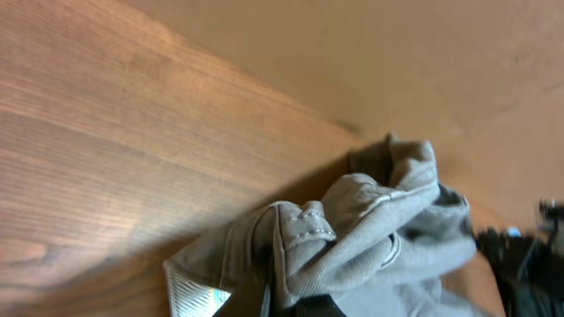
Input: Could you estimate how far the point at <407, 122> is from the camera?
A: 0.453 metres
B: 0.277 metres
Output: A
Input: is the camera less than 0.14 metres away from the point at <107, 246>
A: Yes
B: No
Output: B
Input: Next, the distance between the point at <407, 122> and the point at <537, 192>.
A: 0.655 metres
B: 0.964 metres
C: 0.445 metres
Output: C
